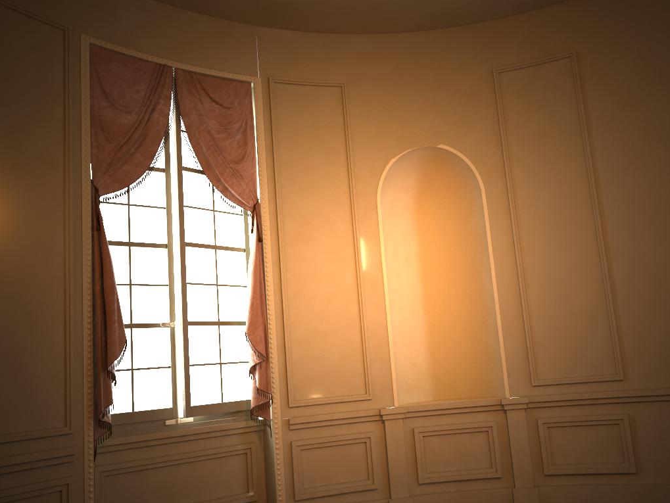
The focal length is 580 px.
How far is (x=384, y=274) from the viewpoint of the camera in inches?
197

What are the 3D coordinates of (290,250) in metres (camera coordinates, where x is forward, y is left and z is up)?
(4.90, 0.37, 0.01)

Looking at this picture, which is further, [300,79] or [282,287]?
[300,79]

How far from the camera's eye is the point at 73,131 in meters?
4.18

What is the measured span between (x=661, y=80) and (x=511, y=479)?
135 inches

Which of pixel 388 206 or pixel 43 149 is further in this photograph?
pixel 388 206

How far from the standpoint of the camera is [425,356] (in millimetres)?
5298

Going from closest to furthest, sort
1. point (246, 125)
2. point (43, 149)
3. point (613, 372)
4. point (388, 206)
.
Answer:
point (43, 149)
point (613, 372)
point (246, 125)
point (388, 206)

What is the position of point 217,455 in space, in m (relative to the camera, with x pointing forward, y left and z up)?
(4.50, 0.91, -1.59)

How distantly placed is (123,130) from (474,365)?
349cm

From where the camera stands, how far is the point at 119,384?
4250mm

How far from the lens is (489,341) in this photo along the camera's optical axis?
5053 millimetres

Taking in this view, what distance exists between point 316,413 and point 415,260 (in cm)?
173

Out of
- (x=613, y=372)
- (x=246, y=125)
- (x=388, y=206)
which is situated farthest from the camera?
(x=388, y=206)

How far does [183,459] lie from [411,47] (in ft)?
13.3

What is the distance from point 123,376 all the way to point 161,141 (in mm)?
1801

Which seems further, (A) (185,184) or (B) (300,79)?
(B) (300,79)

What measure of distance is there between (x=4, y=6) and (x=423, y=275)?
12.5 feet

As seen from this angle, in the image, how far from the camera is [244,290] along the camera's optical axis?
16.2 ft

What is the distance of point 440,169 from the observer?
5.47 metres

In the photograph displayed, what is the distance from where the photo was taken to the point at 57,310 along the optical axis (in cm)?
385

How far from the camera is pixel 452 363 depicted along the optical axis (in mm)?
5281

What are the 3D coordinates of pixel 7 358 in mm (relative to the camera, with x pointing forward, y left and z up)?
(3560, 1957, -644)
